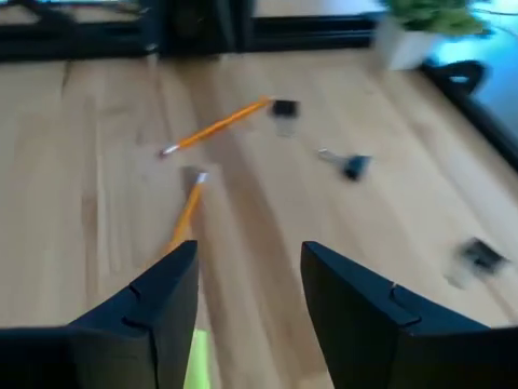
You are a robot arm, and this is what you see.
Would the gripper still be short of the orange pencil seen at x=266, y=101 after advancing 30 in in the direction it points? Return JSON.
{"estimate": false}
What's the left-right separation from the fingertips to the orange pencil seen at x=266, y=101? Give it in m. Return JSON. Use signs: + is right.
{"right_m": 0.049}
